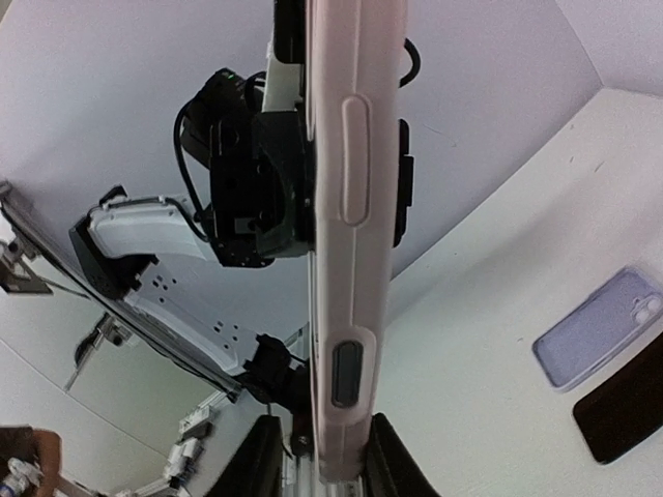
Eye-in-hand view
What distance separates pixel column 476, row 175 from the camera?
58.9 cm
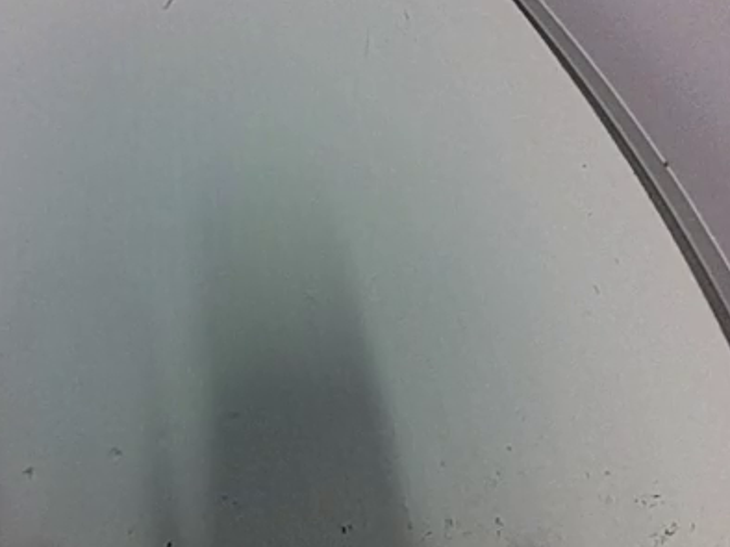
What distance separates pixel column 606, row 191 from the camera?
18.8 cm
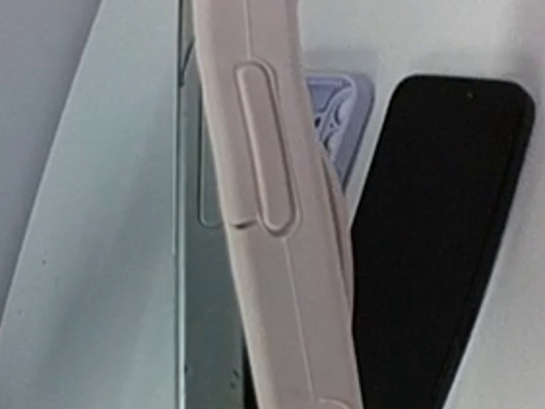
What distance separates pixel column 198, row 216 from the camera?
7.6 cm
